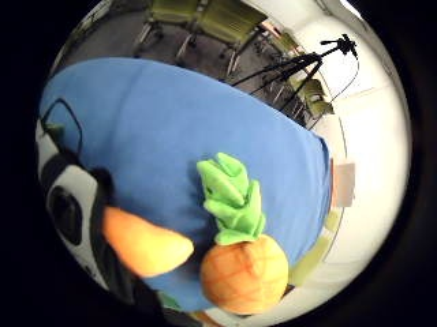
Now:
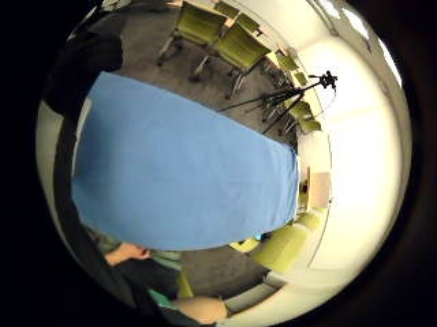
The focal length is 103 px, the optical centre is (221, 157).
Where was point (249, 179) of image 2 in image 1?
[275, 223]
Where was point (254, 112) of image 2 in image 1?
[257, 95]
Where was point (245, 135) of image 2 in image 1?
[257, 107]
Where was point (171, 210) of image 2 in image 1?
out of view
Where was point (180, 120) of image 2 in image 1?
out of view
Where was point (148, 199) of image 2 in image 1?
out of view
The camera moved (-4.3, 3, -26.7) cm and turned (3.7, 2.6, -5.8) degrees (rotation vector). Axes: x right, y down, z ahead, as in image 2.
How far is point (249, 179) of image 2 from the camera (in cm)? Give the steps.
Same point in image 1: (275, 223)
Lens distortion: too large to triangulate
Depth by eye ≈ 39.0 cm
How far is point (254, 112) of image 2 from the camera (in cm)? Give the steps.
Same point in image 1: (257, 95)
Lens distortion: too large to triangulate
Depth by eye ≈ 169.4 cm
